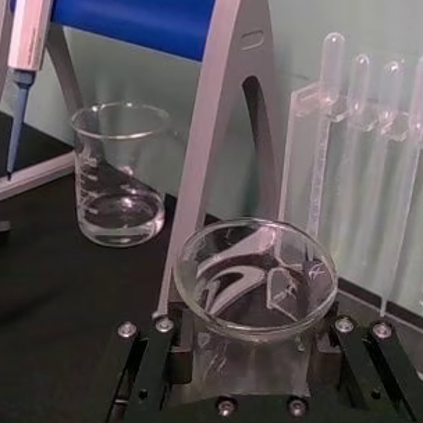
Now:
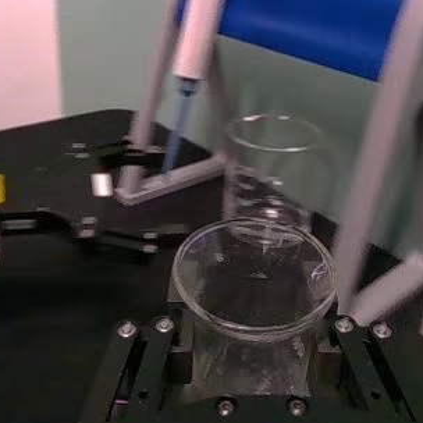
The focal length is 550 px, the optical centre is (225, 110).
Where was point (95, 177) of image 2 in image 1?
out of view
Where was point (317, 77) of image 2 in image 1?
[165, 62]
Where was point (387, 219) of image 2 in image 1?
[239, 197]
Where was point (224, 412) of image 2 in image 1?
on the gripper
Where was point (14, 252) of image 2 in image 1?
out of view
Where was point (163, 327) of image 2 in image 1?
on the gripper
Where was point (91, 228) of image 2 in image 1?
out of view
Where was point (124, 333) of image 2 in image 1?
on the gripper
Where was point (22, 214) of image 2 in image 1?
out of view
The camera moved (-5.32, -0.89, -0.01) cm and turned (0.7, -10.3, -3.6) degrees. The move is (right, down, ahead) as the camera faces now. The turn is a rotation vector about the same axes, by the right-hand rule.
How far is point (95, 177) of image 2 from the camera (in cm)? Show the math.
In image 1: out of view, so can't triangulate
Depth ≈ 39.3 cm
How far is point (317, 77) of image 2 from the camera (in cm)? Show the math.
In image 1: (165, 62)
Lens distortion: small
Corrected for the turn = (165, 62) rotated by (-0.7, 10.3, 3.6) degrees = (267, 68)
Shift in x = 267 - 317 = -50 px
Pixels from centre = 267 - 225 = 42 px
Depth = (focal length · move right - pixels from centre · move ahead) / shift = (550 · (-5.32) - 42 · (-0.01)) / (-50) = (-2926 - (-0.42)) / (-50) = -2925.58 / (-50) = 58.5 cm
